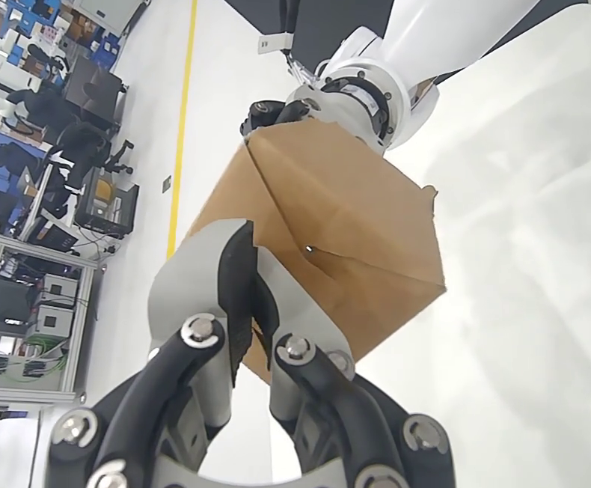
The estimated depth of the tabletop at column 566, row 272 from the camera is 405 millimetres.
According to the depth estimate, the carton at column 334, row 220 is 156 millimetres from the camera.
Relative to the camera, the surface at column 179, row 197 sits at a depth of 2455 millimetres.
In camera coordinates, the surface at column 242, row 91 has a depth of 2323 millimetres.
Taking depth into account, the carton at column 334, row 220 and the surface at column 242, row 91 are 2408 millimetres apart.
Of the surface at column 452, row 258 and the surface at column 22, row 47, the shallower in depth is the surface at column 452, row 258.
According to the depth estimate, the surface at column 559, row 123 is 450 millimetres from the camera.
